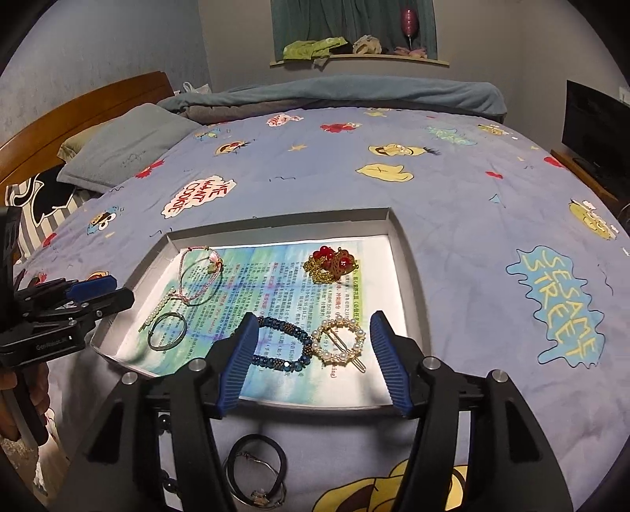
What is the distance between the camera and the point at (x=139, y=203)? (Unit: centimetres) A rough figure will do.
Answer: Approximately 47 centimetres.
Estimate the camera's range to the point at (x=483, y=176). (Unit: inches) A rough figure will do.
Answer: Approximately 14 inches.
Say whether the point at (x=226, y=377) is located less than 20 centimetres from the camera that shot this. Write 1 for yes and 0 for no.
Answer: 1
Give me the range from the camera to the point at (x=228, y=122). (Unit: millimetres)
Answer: Approximately 974 millimetres.
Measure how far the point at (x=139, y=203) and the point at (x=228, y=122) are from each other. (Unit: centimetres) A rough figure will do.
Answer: Approximately 72 centimetres.
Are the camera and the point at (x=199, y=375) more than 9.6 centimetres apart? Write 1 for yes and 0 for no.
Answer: 0
